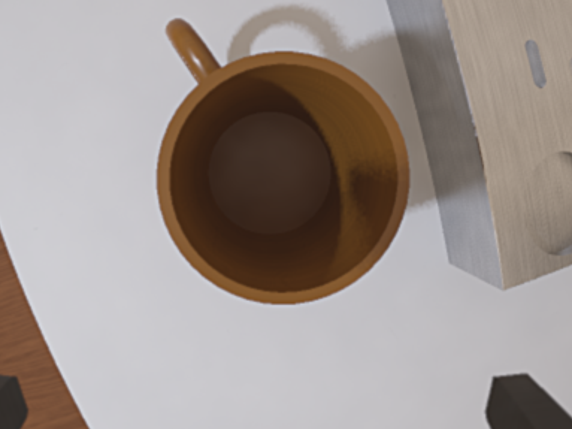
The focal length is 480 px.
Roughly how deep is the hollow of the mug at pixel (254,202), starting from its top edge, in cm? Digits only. 9.4
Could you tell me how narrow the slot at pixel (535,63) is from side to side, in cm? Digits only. 0.8
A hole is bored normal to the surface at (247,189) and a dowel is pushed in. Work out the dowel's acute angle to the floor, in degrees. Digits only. 90
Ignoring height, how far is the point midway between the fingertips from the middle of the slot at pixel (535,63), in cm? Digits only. 16.6
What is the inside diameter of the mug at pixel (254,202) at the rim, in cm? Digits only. 7.8
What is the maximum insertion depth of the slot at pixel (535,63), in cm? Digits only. 0.5
